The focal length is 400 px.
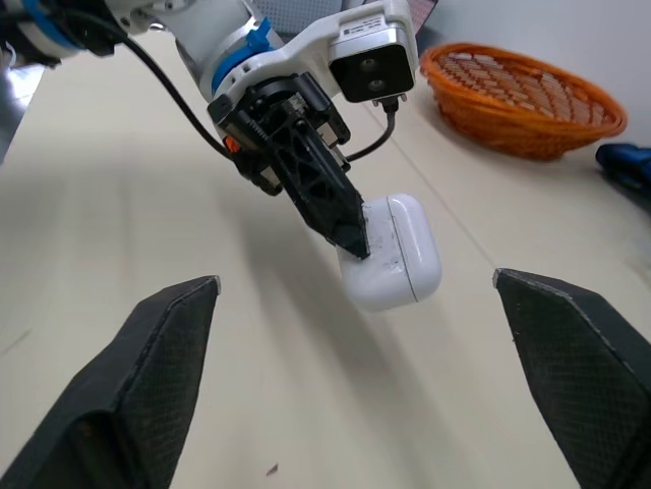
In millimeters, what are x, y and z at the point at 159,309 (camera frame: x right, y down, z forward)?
(-32, 12, 76)

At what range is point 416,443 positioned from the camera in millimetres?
215

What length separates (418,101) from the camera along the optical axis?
0.59 meters

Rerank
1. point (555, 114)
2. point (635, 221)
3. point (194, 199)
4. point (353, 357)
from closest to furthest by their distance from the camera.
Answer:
point (353, 357) → point (194, 199) → point (635, 221) → point (555, 114)

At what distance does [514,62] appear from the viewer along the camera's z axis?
0.62 meters

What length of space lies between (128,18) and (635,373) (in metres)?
0.29

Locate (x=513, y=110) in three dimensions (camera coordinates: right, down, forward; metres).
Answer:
(0.208, -0.153, 0.442)

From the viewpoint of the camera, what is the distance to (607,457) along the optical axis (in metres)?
0.06

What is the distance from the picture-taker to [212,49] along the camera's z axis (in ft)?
0.74

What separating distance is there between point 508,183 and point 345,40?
334 millimetres

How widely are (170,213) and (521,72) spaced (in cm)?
58.2

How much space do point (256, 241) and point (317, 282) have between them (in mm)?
57

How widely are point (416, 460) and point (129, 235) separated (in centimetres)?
23.3

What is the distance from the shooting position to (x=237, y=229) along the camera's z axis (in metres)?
0.30

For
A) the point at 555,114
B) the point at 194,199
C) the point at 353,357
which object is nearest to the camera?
the point at 353,357

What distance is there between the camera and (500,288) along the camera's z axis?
10.2cm

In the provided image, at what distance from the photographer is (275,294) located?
267 millimetres

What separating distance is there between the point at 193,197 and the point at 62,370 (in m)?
0.16

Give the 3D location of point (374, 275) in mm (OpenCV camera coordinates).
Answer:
(20, 12, 172)

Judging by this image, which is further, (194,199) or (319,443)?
(194,199)

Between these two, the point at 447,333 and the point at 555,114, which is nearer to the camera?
the point at 447,333

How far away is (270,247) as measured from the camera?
29.9 centimetres

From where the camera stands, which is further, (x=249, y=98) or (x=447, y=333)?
(x=447, y=333)
